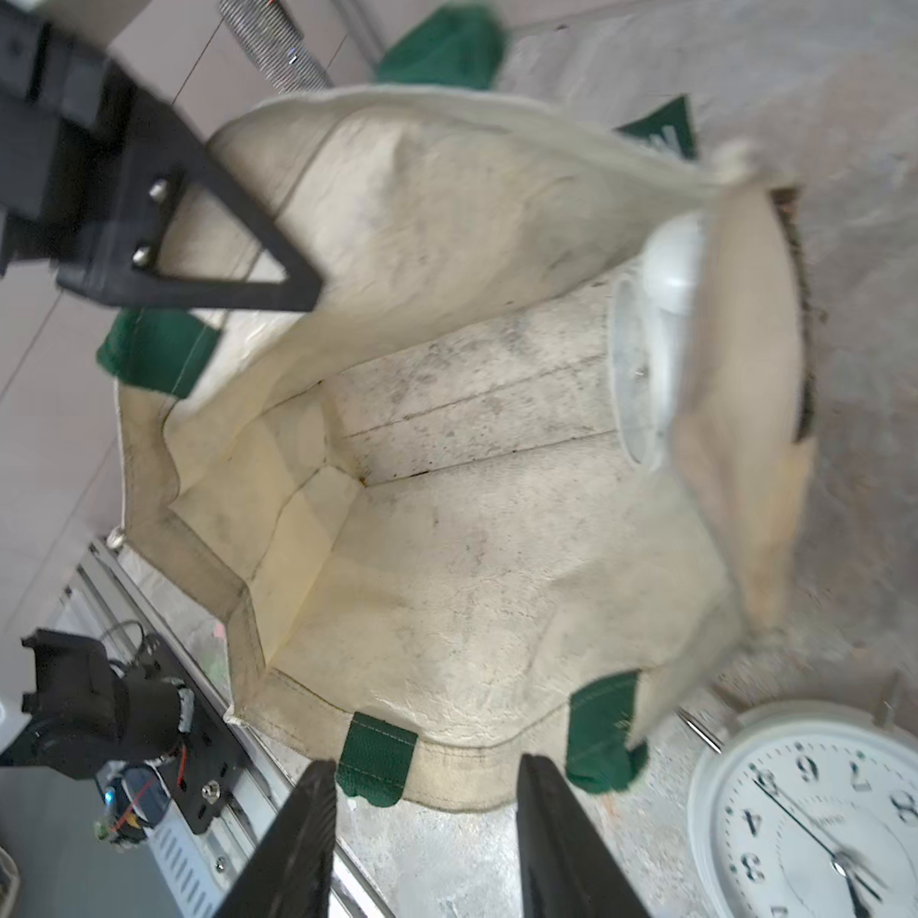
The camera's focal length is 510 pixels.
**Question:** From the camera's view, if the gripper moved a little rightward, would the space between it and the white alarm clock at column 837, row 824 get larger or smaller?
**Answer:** smaller

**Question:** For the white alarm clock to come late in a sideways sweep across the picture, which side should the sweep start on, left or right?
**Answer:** left

